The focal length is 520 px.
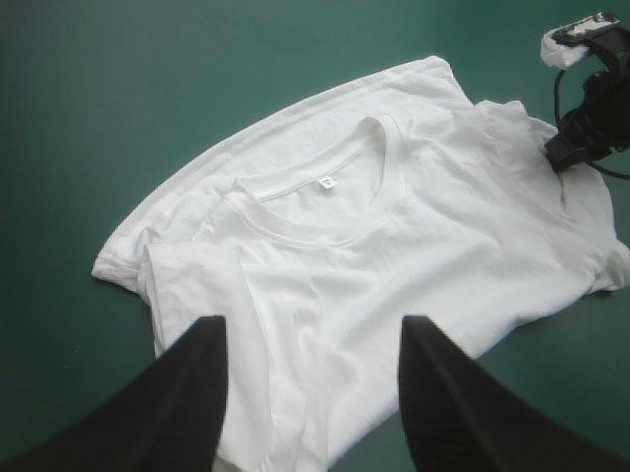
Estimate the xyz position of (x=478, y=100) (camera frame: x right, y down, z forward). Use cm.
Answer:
(18.8, -15.5, 59.2)

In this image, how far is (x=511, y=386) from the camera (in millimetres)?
457

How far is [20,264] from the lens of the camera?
17.32 inches

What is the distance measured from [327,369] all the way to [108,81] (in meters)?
0.36

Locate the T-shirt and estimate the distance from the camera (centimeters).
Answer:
[380, 231], 49.7 centimeters

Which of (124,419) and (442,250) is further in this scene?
(442,250)

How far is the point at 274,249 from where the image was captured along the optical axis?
47.3 cm

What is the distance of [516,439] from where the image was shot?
7.2cm

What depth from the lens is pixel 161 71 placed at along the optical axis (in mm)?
547

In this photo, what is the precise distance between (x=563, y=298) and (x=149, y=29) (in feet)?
1.68

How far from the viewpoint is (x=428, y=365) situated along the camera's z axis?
0.316 feet

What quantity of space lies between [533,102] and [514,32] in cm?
11.1

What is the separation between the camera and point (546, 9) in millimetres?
677

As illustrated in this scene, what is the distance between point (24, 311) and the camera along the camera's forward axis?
1.390 ft

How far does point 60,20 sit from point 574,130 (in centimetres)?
55.0

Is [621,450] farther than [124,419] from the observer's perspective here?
Yes

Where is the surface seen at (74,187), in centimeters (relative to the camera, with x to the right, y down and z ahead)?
(-22.0, -4.4, 47.6)
